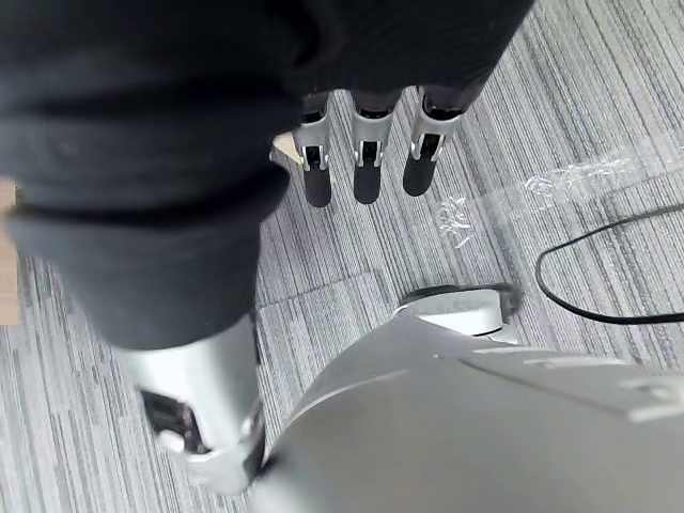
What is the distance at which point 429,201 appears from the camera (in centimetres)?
58.7

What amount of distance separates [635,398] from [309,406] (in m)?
0.088

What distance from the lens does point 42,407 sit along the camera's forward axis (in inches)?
41.17

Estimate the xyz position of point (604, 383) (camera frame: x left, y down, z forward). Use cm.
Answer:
(-7.6, 3.2, 8.9)

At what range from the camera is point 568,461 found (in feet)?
0.225

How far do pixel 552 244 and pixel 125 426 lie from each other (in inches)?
42.87

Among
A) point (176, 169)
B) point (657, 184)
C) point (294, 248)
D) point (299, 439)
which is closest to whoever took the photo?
point (176, 169)

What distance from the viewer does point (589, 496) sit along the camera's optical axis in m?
0.061

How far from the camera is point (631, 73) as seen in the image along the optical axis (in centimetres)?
47.7

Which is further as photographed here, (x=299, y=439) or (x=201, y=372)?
(x=299, y=439)

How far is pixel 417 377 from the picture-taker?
11.2 centimetres

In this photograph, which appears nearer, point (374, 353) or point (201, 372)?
point (201, 372)

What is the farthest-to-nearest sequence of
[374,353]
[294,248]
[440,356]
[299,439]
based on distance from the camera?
[294,248]
[374,353]
[440,356]
[299,439]

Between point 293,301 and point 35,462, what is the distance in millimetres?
1133

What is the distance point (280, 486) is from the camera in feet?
0.246

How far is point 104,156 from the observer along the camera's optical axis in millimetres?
39

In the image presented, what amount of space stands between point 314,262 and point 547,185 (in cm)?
42.8

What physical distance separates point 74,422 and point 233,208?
4.218ft

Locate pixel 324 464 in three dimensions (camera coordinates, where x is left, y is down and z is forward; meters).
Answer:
(0.002, 0.048, 0.081)

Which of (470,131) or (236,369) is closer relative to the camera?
(236,369)

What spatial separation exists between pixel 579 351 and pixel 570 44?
0.486m

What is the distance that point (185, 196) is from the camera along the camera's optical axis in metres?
0.047

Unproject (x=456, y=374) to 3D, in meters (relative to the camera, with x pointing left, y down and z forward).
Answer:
(-0.041, 0.035, 0.107)
